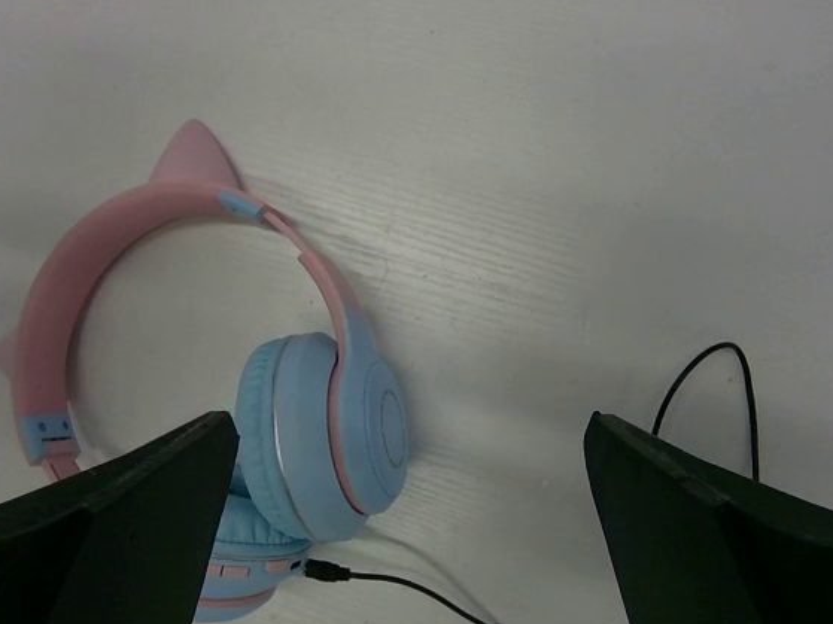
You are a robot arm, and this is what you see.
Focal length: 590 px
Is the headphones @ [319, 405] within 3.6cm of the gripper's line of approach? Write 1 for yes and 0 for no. 0
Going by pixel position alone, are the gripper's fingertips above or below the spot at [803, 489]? above
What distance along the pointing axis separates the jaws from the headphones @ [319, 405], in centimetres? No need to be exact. 5cm
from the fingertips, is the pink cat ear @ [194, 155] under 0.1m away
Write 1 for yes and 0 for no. 0
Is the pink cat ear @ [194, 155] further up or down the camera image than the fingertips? up
